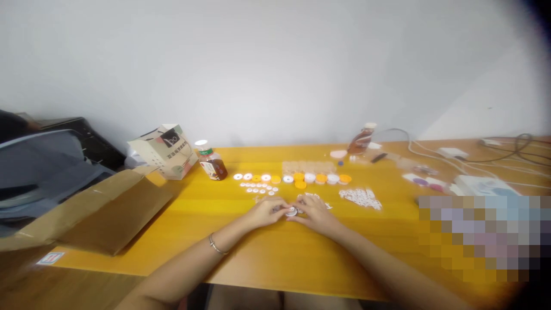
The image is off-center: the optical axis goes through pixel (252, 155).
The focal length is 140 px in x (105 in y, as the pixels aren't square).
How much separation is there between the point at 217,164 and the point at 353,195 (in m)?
0.438

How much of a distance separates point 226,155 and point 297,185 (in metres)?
0.377

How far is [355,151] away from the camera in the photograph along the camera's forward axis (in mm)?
571

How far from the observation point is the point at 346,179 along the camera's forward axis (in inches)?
16.99

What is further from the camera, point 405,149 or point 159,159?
point 405,149

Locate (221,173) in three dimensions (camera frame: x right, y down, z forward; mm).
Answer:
(-116, 90, 503)

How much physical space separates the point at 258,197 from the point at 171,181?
1.160ft

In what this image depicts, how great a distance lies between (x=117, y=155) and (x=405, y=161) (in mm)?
2376

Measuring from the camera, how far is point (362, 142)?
52.4 centimetres

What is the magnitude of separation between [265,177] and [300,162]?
15.1 cm

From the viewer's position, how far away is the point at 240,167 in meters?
0.566

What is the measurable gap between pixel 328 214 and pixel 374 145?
541mm

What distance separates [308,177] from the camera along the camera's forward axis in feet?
1.493

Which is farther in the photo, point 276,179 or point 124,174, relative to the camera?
point 276,179

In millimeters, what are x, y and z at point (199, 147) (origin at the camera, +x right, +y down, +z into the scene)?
(-160, -34, 408)

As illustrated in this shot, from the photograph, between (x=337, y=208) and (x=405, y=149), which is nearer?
(x=337, y=208)

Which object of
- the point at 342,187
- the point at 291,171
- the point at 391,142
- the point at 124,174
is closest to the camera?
the point at 124,174

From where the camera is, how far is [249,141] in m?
1.341

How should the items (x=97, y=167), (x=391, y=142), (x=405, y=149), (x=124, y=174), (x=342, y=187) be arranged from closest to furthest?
(x=124, y=174), (x=342, y=187), (x=405, y=149), (x=391, y=142), (x=97, y=167)

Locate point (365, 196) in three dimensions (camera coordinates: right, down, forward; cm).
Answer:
(31.9, 15.5, 38.4)

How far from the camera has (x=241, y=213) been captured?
0.386m

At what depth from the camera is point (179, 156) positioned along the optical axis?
50.4cm

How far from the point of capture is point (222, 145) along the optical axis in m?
1.331
